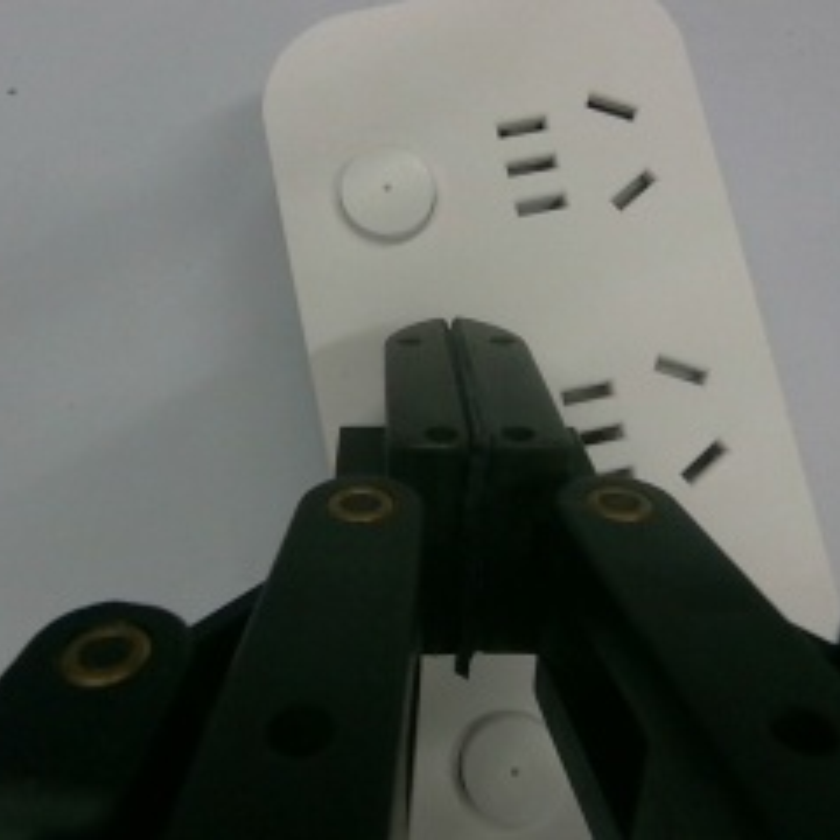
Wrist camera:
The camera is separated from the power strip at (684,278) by 4.5 inches.
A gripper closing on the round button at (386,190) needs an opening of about 0.6 inches.
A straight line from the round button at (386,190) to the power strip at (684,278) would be 1.8 inches long.
